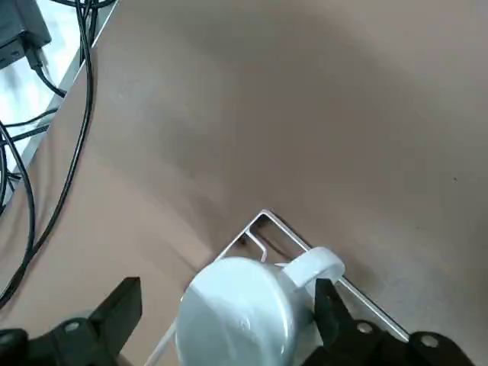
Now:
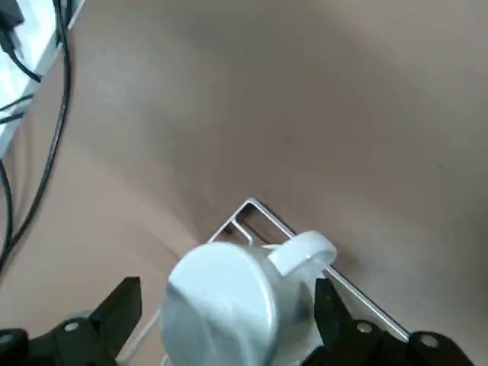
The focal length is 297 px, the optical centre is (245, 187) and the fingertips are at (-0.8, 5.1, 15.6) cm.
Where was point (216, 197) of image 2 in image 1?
[230, 208]
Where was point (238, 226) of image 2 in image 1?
[252, 236]
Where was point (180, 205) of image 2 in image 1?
[195, 215]
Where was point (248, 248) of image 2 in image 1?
[264, 264]
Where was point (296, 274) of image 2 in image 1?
[309, 285]
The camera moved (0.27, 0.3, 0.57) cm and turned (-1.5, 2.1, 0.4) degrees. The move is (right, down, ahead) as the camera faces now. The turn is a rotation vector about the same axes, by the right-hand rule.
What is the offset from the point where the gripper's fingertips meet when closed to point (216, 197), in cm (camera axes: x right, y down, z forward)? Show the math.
In image 1: (230, 208)
Lens distortion: small
Without the rotation = (230, 208) rotated by (1.5, -2.1, -0.4) degrees = (219, 200)
Parallax in x = 219 − 216 = 3 px, too small to triangulate
Estimated depth ≈ 28.3 cm
Right of the camera = (x − centre x) × depth ÷ focal length = (216 − 245) × 28.3 ÷ 297 = -2.8 cm
Down from the camera = (y − centre y) × depth ÷ focal length = (197 − 187) × 28.3 ÷ 297 = 1.0 cm
Offset = (right, down, depth) − fingertips = (-2.8, 1.0, 28.3) − (-0.8, 5.1, 15.6) = (-2.0, -4.1, 12.7) cm
Between the fingers? no
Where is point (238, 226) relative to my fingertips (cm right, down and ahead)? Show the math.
In image 1: (252, 236)
Lens distortion: small
Without the rotation = (252, 236) rotated by (1.5, -2.1, -0.4) degrees = (241, 228)
Parallax in x = 241 − 238 = 3 px, too small to triangulate
Estimated depth ≈ 28.1 cm
Right of the camera = (x − centre x) × depth ÷ focal length = (238 − 245) × 28.1 ÷ 297 = -0.7 cm
Down from the camera = (y − centre y) × depth ÷ focal length = (226 − 187) × 28.1 ÷ 297 = 3.7 cm
Offset = (right, down, depth) − fingertips = (-0.7, 3.7, 28.1) − (-0.8, 5.1, 15.6) = (0.1, -1.4, 12.5) cm
Between the fingers? no
